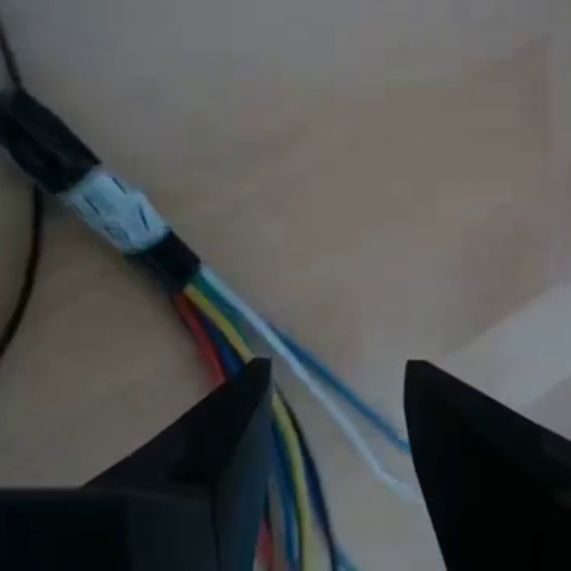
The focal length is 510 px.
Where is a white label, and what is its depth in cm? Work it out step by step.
Location: (116, 211)
Opposite edges: (83, 179), (152, 244)
Size in the image = sqrt((152 - 83)**2 + (244 - 179)**2) = 95 px
True size ~ 1.8 cm
Distance from the camera = focal length * true size / size in the image = 510 * 1.8 / 95 = 9.7 cm
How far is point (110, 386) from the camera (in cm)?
11.5
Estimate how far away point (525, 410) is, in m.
0.200
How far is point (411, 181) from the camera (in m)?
0.143
